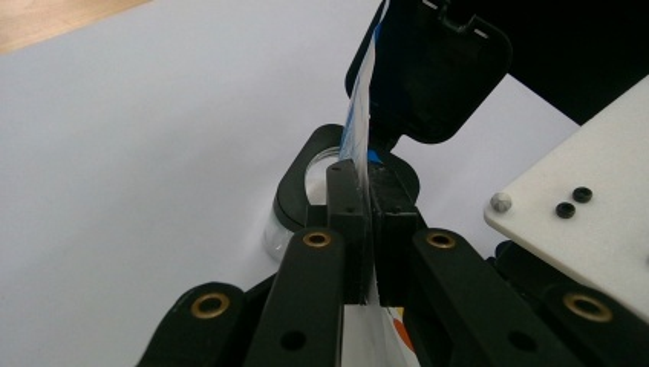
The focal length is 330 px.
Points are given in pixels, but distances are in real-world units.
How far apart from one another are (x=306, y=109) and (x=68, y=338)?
24.1cm

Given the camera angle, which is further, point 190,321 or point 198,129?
point 198,129

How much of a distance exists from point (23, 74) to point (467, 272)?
0.341m

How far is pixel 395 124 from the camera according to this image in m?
0.205

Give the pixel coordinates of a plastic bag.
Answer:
[360,130]

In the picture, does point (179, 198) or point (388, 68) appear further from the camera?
point (179, 198)

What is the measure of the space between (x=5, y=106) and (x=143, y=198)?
124 millimetres

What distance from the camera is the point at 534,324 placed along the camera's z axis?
5.1cm

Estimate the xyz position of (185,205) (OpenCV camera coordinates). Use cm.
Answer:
(-10.1, 1.6, 24.2)

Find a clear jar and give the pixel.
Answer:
[313,196]

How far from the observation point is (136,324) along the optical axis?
19.9 cm

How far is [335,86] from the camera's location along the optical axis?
0.339m

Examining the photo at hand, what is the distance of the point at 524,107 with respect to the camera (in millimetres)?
406

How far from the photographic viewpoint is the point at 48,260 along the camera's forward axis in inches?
7.99

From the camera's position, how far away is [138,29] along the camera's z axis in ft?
1.009

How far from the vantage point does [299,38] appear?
1.177 feet

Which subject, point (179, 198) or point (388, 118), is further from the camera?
point (179, 198)

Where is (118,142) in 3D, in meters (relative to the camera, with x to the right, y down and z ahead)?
(-0.156, -0.031, 0.251)

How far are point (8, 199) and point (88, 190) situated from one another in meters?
0.043
